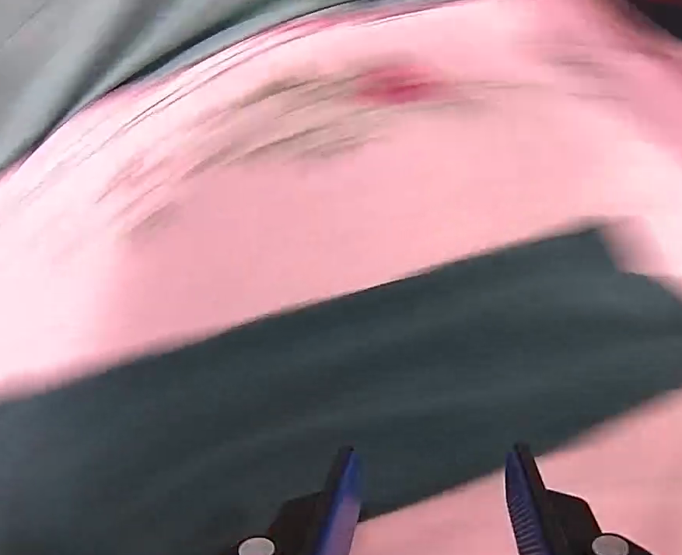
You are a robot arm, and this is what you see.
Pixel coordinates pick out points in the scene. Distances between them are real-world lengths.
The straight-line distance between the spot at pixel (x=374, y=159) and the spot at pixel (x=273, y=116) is 14.1cm.
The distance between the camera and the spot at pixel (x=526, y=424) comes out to 18.1cm.
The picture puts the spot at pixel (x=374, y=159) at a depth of 34.9cm.
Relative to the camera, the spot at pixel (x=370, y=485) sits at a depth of 18.3cm.
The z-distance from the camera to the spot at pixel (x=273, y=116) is 43.6cm.
